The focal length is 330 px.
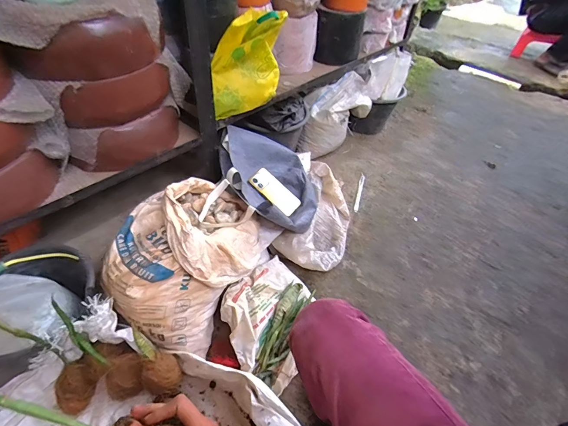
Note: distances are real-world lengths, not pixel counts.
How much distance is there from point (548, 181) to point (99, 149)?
1572 millimetres

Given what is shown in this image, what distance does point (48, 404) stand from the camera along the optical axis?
0.745 m

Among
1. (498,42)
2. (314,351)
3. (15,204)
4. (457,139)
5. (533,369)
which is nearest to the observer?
(314,351)

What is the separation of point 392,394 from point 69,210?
1103 millimetres

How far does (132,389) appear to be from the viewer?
727mm

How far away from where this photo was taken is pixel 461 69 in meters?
2.025

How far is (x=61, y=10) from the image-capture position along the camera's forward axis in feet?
1.937

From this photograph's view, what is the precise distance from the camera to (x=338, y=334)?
392mm

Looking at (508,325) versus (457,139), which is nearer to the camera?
(508,325)

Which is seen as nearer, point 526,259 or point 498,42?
point 526,259

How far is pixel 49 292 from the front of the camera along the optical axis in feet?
2.393

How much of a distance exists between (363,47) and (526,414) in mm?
1312

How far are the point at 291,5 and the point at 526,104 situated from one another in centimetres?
136.7

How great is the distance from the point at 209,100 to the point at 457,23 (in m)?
2.202

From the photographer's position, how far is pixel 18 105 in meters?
0.619

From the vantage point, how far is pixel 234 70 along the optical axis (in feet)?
2.959

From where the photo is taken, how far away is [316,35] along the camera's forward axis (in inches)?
47.75

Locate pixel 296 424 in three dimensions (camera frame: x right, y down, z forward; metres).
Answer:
(0.025, 0.451, 0.702)

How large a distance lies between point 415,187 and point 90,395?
1.229 meters

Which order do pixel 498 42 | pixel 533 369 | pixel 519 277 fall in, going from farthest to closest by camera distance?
1. pixel 498 42
2. pixel 519 277
3. pixel 533 369

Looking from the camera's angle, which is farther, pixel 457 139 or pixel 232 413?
pixel 457 139

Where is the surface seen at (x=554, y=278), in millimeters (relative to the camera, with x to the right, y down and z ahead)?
(837, 203, 1049)

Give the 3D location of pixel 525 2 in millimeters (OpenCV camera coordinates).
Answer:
(1146, -1000, 1601)
